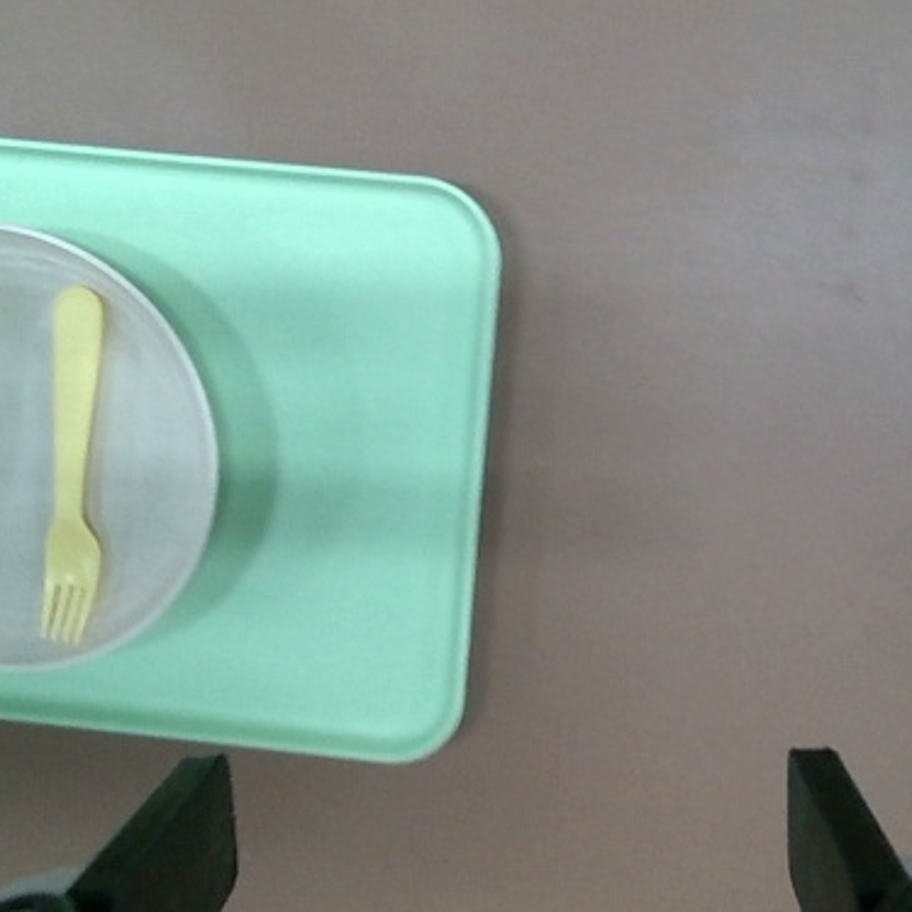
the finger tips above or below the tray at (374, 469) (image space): below
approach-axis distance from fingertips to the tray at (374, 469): 26.4 cm
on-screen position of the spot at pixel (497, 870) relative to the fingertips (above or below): below
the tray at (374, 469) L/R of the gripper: left
